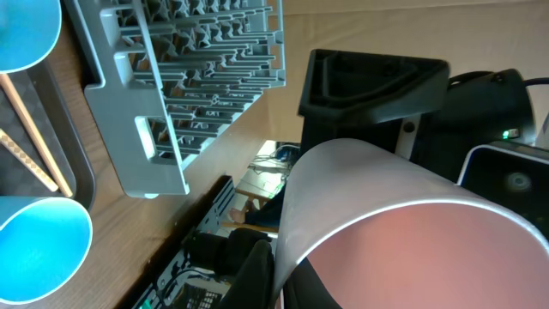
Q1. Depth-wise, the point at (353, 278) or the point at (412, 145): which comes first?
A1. point at (353, 278)

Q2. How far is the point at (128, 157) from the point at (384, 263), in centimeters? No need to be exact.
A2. 32

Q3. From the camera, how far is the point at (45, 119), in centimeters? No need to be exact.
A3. 27

